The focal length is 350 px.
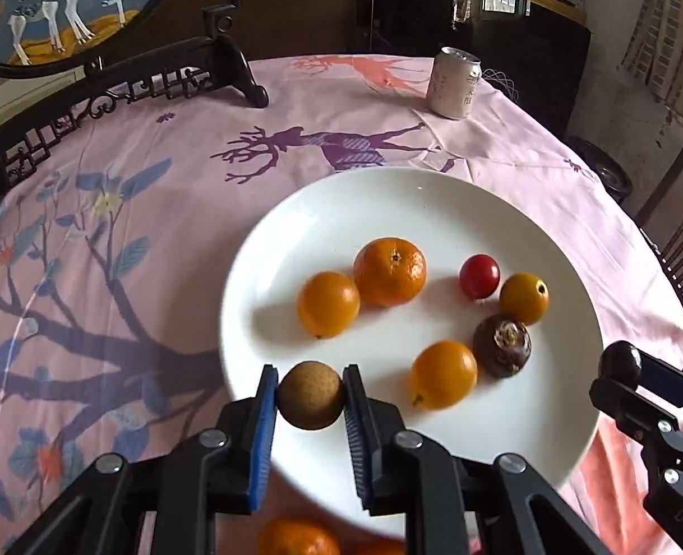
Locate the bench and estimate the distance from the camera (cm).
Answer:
[84,290], 21.0 cm

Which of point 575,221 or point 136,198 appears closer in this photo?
point 136,198

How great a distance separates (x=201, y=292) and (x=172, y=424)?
90mm

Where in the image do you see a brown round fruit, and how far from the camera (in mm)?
(310,394), 104 mm

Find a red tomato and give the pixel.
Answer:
(478, 277)

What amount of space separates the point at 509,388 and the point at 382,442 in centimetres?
16.1

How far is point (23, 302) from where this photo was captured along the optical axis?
0.647 ft

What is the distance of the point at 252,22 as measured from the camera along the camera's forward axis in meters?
0.80

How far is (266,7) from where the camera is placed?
778 mm

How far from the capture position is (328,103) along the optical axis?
40.1cm

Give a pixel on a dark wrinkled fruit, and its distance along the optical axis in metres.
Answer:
(502, 344), 0.190 metres

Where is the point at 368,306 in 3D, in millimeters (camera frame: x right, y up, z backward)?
(17, -19, -220)

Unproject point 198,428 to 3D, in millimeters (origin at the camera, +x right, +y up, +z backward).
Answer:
(-79, -85, -168)

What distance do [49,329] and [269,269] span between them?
18.0 centimetres

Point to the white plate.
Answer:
(365, 200)

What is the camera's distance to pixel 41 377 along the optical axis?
16.5cm

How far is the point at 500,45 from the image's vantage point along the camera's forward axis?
4.877 feet

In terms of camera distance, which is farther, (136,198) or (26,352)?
(136,198)

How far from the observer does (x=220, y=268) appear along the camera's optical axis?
229 mm

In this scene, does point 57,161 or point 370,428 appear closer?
point 370,428

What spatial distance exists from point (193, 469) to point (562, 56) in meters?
1.59

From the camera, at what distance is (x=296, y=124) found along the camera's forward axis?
0.36 meters

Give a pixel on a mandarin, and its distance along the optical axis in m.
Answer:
[390,271], 0.199 m
